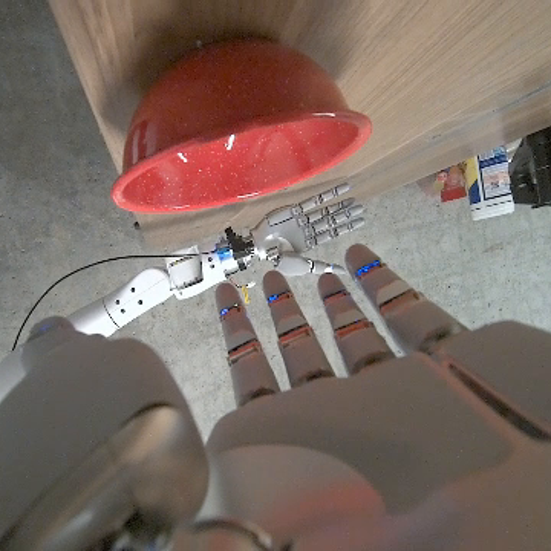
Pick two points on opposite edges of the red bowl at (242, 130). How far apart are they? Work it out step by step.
True span ≈ 11.0 cm
Edges: (125, 151), (339, 93)
Span in the image = √((339 − 125)² + (151 − 93)²) = 222 px
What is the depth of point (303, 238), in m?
0.635
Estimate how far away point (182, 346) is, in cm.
106.7
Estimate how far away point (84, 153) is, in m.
0.995
